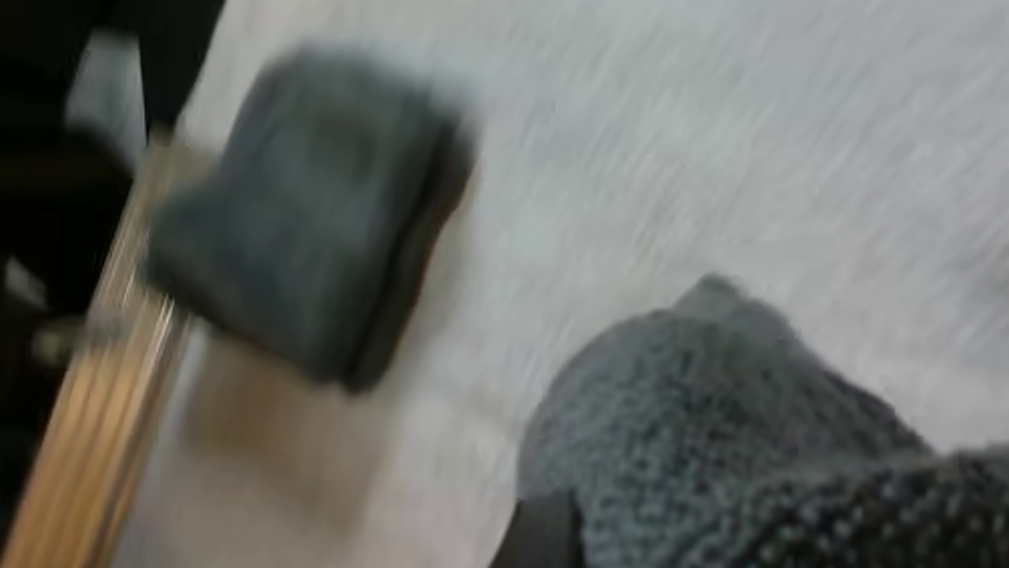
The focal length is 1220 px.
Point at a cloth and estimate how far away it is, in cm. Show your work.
Position in the image: (297, 249)
Endpoints: (246, 338), (386, 71)
Size in pixels = sqrt((386 - 246)^2 + (338 - 71)^2) = 301 px
Real size: about 14.0 cm
Distance from the camera = focal length * real size / size in pixels = 1220 * 14.0 / 301 = 56.7 cm
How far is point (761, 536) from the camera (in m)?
0.095
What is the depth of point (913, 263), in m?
0.443
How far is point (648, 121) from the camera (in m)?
0.524
